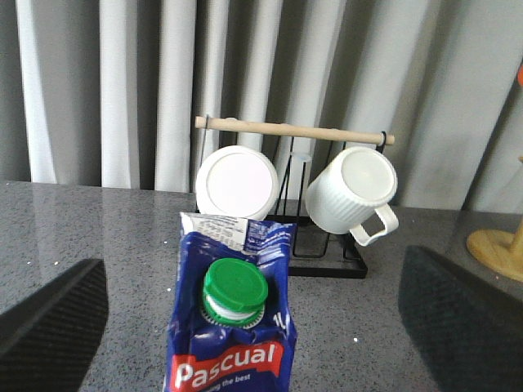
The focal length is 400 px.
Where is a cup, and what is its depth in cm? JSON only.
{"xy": [355, 188], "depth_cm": 43.4}
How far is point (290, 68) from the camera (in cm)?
60.5
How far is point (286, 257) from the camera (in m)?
0.20
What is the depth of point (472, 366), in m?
0.09
